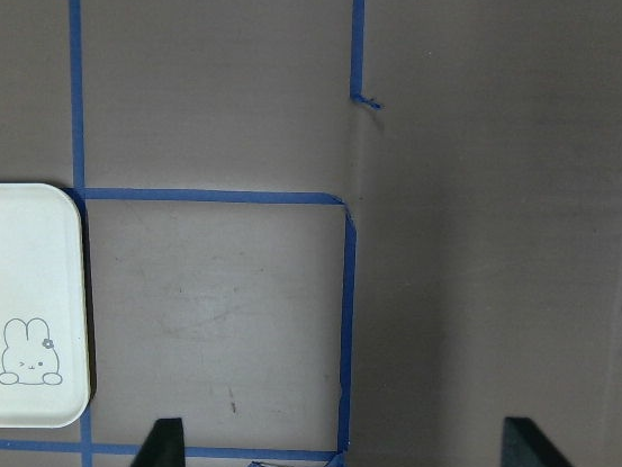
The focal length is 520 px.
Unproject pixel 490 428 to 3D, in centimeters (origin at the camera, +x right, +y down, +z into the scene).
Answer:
(16.5, 17.9, 47.8)

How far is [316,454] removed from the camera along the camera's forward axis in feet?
1.587

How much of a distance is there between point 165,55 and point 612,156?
0.391 metres

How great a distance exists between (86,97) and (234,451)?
1.134 feet

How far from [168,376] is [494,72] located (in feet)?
1.289

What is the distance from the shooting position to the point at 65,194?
1.484ft

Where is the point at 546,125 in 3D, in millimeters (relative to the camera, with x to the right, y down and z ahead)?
(200, -92, 447)

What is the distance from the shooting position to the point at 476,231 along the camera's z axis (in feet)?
1.501

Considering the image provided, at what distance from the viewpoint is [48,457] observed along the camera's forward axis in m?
0.489

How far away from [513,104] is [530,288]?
0.529ft

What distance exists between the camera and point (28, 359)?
0.476 metres

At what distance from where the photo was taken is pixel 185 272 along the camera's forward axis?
0.466m

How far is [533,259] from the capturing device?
46.0cm

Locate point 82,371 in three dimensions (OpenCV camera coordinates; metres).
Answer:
(-0.209, 0.127, 0.474)

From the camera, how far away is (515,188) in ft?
1.486

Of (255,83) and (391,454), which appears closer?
(255,83)

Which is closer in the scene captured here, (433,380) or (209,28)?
(209,28)

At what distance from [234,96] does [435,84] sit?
0.171 m

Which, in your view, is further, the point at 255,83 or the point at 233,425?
the point at 233,425

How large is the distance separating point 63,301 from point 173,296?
100mm

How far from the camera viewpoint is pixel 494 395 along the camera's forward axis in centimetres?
47.5
